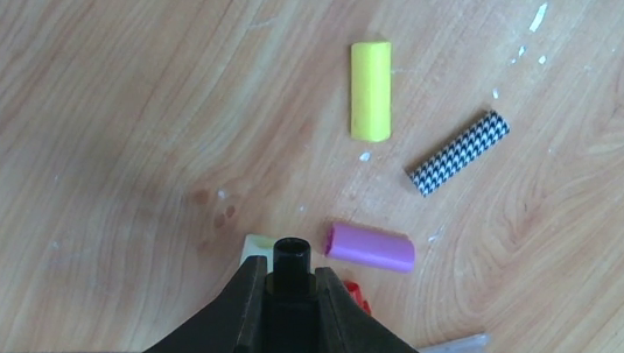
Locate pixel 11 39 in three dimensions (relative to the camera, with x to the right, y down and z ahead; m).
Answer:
(-0.095, -0.043, 0.157)

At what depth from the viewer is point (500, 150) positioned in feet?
0.58

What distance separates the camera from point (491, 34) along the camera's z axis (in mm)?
167

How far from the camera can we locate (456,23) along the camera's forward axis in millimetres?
165

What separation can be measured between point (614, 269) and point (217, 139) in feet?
0.51

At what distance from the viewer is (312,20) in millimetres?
162

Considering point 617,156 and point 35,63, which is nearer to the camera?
point 35,63

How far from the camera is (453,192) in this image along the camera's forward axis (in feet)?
0.59

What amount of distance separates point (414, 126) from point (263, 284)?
0.08 m

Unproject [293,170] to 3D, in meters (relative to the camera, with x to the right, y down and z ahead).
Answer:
(-0.007, -0.002, 0.174)

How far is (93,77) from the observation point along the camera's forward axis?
6.37 inches

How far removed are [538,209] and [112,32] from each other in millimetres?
157

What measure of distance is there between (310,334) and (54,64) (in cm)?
11.8

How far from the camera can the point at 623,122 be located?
17.8 centimetres

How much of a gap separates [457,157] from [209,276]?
0.10 meters

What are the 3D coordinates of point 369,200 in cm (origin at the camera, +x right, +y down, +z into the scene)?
(2.0, 0.9, 17.9)

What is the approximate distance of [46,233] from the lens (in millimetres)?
174

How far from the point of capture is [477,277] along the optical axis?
0.622ft

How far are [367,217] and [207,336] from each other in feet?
0.34

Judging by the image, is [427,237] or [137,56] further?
[427,237]
